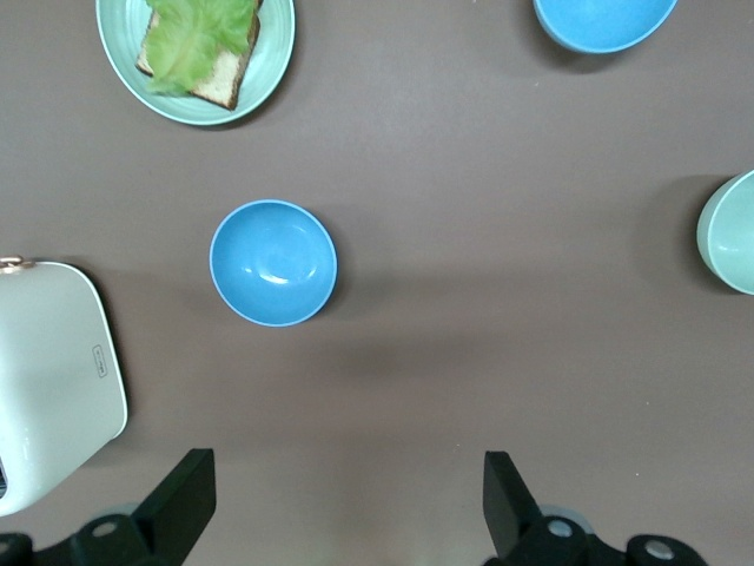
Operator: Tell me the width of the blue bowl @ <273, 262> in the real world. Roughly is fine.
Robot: 13 centimetres
